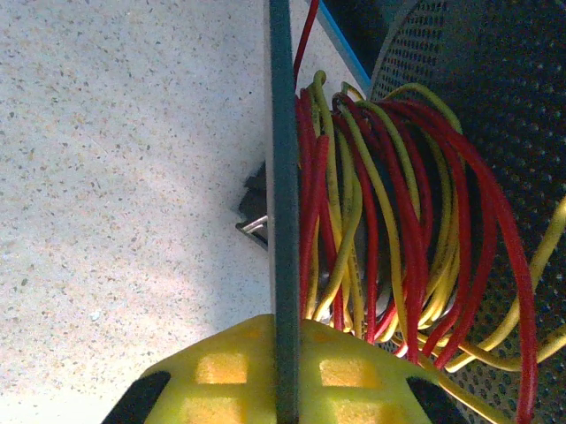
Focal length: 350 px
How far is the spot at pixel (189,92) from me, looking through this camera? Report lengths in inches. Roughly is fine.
13 inches
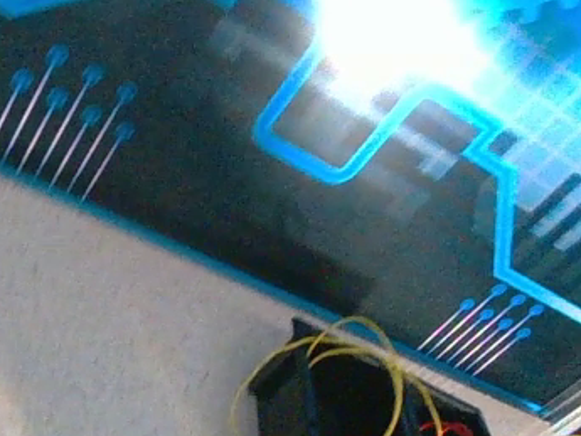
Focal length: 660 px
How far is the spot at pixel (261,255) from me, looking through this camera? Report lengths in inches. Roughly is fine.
31 inches
